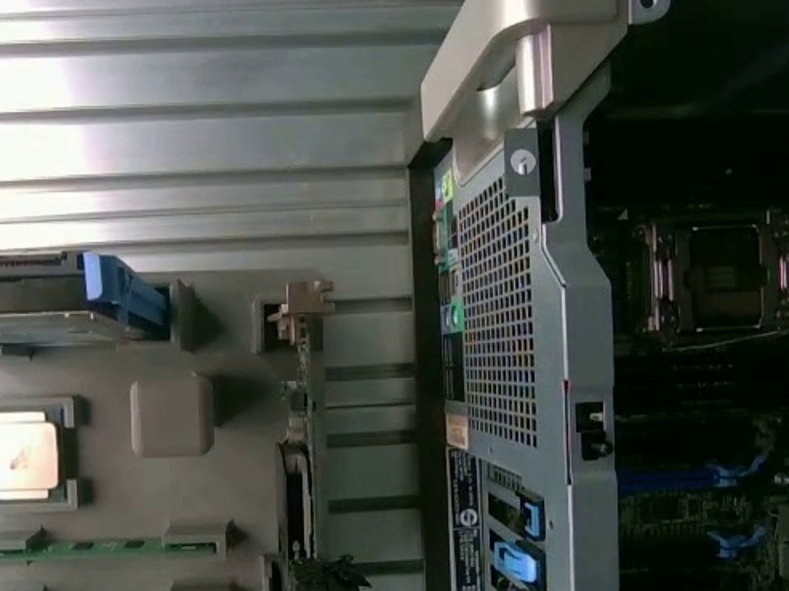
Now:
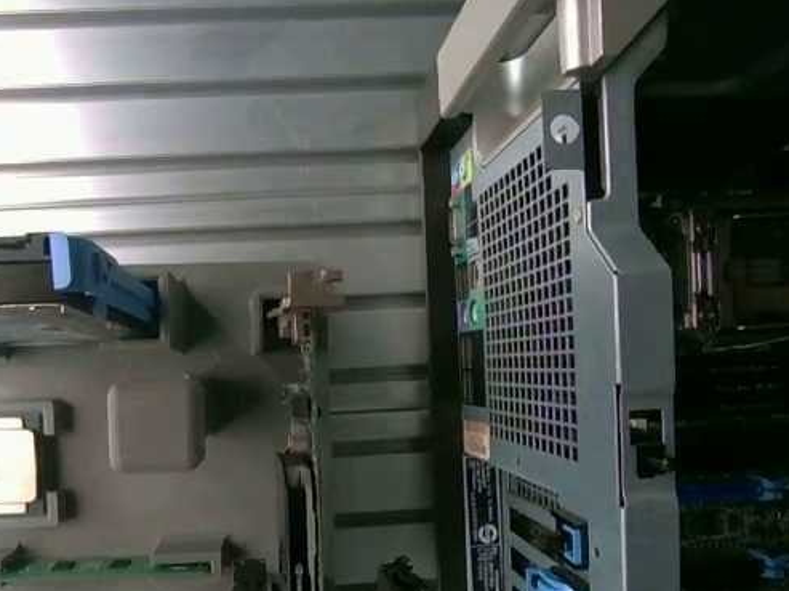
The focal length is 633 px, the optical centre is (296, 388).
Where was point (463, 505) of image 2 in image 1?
[446, 491]
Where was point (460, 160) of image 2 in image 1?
[442, 179]
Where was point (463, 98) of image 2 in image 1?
[443, 124]
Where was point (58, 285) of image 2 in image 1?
[91, 296]
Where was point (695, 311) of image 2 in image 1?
[657, 315]
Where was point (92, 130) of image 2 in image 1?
[105, 149]
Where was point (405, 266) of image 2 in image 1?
[394, 273]
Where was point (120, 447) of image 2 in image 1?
[142, 435]
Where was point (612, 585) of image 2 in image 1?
[562, 552]
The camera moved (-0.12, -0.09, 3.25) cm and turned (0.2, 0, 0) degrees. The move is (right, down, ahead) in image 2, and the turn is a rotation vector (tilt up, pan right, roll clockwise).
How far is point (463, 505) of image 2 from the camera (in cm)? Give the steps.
In image 1: (446, 491)
Lens distortion: small
With the camera's turn undone = (446, 491) rotated by (-0.2, 0, 0) degrees = (446, 493)
Disparity in x = 446 - 463 = -17 px
Pixels from centre = 446 - 296 = 150 px
Depth = (focal length * move right - pixels from centre * move ahead) / disparity = (633 * (-0.12) - 150 * 3.25) / (-17) = (-75.96 - 487.5) / (-17) = -563.46 / (-17) = 33.1 cm
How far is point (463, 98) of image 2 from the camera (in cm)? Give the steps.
In image 1: (443, 124)
Lens distortion: small
With the camera's turn undone = (443, 124) rotated by (-0.2, 0, 0) degrees = (443, 127)
Disparity in y = 127 - 98 = 29 px
Pixels from centre = 127 - 388 = -261 px
Depth = (focal length * move down - pixels from centre * move ahead) / disparity = (633 * (-0.09) - (-261) * 3.25) / 29 = (-56.97 - (-848.25)) / 29 = 791.28 / 29 = 27.3 cm
